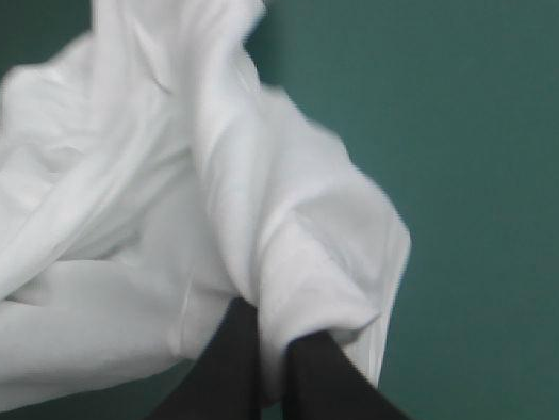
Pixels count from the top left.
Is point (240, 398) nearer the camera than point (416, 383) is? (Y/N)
Y
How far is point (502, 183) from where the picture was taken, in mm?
Maybe 365 mm.
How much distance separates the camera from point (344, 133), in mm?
Roughly 366 mm from the viewpoint.
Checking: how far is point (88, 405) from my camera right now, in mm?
Around 332 mm.
